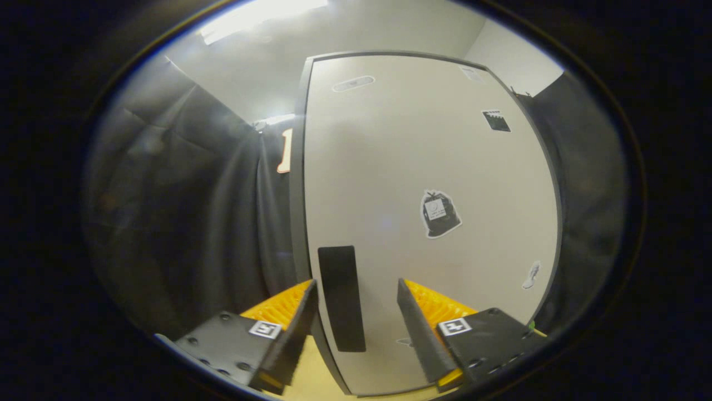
I'd like the distance from the camera to the spot at (251, 146).
1: 31.5 inches
2: 16.5 inches
1
Depth order question: does the spot at (270, 138) come after the spot at (287, 93) going away from the camera?
1: No
2: Yes
1
The spot at (221, 288) is how far from the camera?
1: 19.7 inches
2: 9.7 inches
1
Straight-line distance, the spot at (270, 138) to the spot at (287, 93)?
1: 25.5 inches
2: 15.2 inches
3: 42.5 inches
4: 9.1 inches
3
how far is the spot at (251, 146) from the spot at (273, 265) in real life
1: 47.0 inches
2: 28.2 inches
2
Is it the case that the spot at (273, 265) lies farther from the camera than the spot at (221, 237)?
1: Yes
2: No
1
In three-dimensional space, how far apart are the spot at (221, 288) and the spot at (272, 226)?
1: 7.5 inches
2: 16.3 inches
2
In this picture, how far from the camera is the spot at (272, 226)?
1: 64.3 inches
2: 30.1 inches
2
